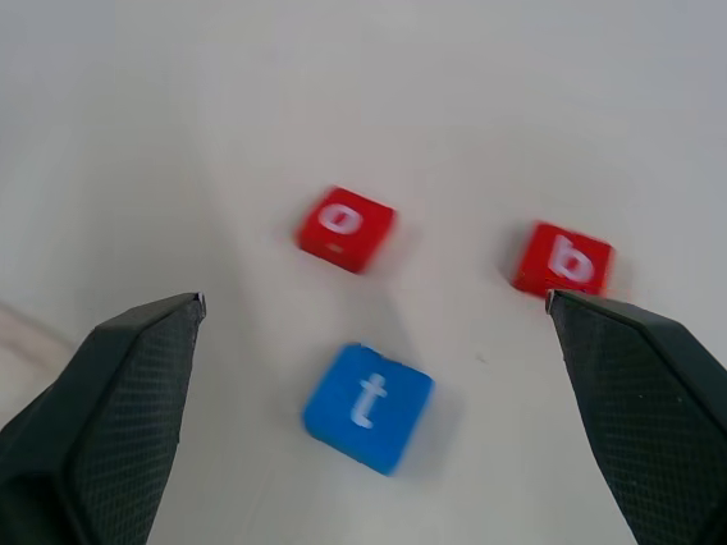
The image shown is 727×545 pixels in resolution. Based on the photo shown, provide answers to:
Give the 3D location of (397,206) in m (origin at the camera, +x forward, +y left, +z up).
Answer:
(0.207, -0.014, 0.027)

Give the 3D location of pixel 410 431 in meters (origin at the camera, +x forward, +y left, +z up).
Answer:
(0.147, -0.014, -0.046)

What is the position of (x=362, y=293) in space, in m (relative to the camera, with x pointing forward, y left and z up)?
(0.184, 0.000, -0.008)

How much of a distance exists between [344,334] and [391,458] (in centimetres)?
4.7

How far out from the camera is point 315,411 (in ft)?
0.50

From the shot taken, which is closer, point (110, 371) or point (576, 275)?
point (110, 371)

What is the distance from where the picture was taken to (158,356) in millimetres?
78

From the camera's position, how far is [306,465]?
0.483 ft

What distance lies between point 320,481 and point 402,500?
24 mm

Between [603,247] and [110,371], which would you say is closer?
[110,371]

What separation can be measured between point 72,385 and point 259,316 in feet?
0.38

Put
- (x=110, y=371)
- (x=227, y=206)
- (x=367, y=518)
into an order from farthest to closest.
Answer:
1. (x=227, y=206)
2. (x=367, y=518)
3. (x=110, y=371)

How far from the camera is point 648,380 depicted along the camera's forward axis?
0.07 metres

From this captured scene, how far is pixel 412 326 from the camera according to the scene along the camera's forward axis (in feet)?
0.57

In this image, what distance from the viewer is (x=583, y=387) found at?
9.3 centimetres

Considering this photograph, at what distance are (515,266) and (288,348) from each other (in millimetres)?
88

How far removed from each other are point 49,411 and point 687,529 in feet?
0.27

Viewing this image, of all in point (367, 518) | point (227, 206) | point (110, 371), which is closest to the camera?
point (110, 371)

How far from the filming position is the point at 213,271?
0.19 meters

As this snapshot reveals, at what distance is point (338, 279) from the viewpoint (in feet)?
0.62

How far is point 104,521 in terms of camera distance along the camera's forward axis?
2.42 inches

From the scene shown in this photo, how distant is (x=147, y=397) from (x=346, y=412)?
0.09 metres

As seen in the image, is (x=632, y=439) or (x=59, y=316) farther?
(x=59, y=316)
